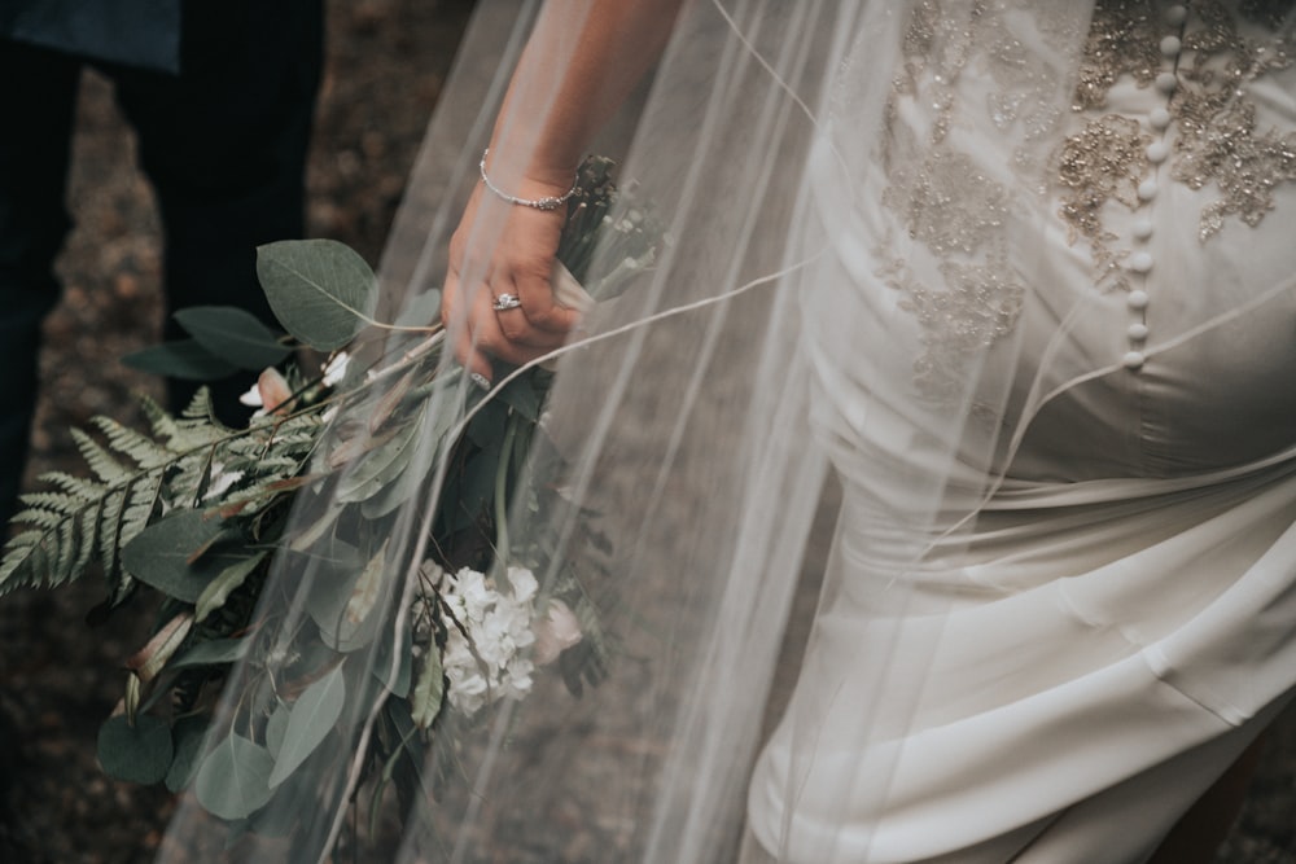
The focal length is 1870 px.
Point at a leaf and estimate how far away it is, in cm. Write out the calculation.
Position in the image: (415, 461)
Edges: (376, 518), (447, 404)
Span in pixels = sqrt((447 - 376)**2 + (518 - 404)**2) = 134 px
Physical span ~ 9.0 cm
Depth = focal length * physical span / span in pixels = 1870 * 9.0 / 134 = 125.6 cm
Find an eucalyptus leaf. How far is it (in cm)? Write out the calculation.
Position in the image: (183, 553)
Edges: (122, 564), (261, 552)
Span in pixels = sqrt((261 - 122)**2 + (564 - 552)**2) = 140 px
Physical span ~ 10.0 cm
Depth = focal length * physical span / span in pixels = 1870 * 10.0 / 140 = 133.6 cm
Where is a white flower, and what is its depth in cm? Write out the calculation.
Position in the image: (487, 637)
Edges: (476, 711), (511, 568)
Span in pixels = sqrt((511 - 476)**2 + (711 - 568)**2) = 147 px
Physical span ~ 10.1 cm
Depth = focal length * physical span / span in pixels = 1870 * 10.1 / 147 = 128.5 cm
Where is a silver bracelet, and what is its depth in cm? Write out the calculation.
Position in the image: (526, 201)
Edges: (482, 178), (564, 204)
Span in pixels = sqrt((564 - 482)**2 + (204 - 178)**2) = 86 px
Physical span ~ 5.6 cm
Depth = focal length * physical span / span in pixels = 1870 * 5.6 / 86 = 121.8 cm
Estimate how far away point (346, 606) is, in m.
1.261
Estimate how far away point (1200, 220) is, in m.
1.154
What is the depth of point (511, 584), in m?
1.272
